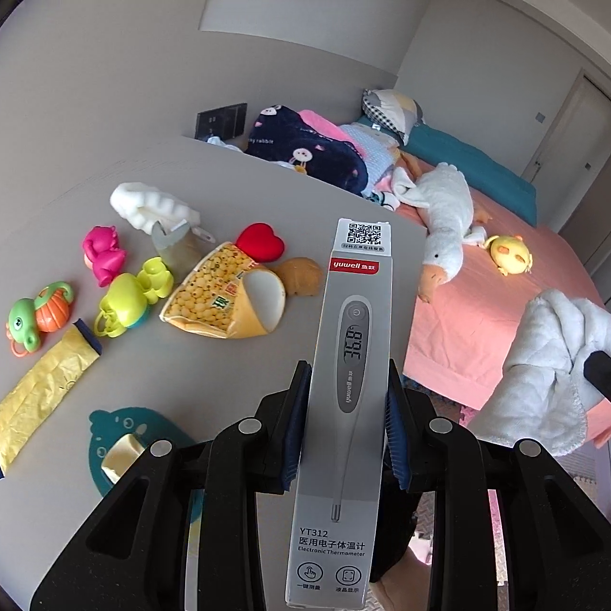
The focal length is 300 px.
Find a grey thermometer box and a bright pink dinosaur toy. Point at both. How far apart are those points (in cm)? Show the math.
Grey thermometer box: at (341, 458), depth ≈ 8.5 cm
Bright pink dinosaur toy: at (105, 257), depth ≈ 18.5 cm
Offset in the image plane ≈ 22.2 cm
Depth offset = 18.5 - 8.5 = 10.0 cm
Distance = sqrt(offset in the image plane^2 + depth offset^2) = sqrt(22.2^2 + 10.0^2) = 24.3 cm
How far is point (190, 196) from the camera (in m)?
0.318
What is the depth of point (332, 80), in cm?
94.6
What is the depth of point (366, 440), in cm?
8.9
